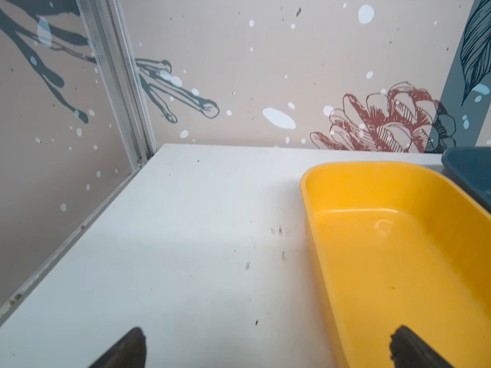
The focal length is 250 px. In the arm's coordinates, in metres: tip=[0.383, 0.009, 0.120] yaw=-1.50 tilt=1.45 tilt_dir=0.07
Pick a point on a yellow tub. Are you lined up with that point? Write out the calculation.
Yellow tub: pixel (418, 263)
Going straight down, the gripper lands: below the picture
Offset right in the picture: about 0.158 m
Offset up in the picture: about 0.126 m
Picture right, in the arm's axes = (cos(yaw), sin(yaw)) = (cos(-1.50), sin(-1.50)) = (0.071, -0.997)
Picture up, in the arm's axes = (-sin(yaw), cos(yaw)) = (0.997, 0.071)
Move = offset right * picture right + offset up * picture up = 0.158 * (0.071, -0.997) + 0.126 * (0.997, 0.071) = (0.137, -0.149) m
Target = tip + move = (0.383, 0.009) + (0.137, -0.149) = (0.520, -0.140) m
Distance to move = sqrt(0.137^2 + (-0.149)^2) = 0.202 m
Lined up (within 0.02 m)? 0.202 >= 0.02, so no
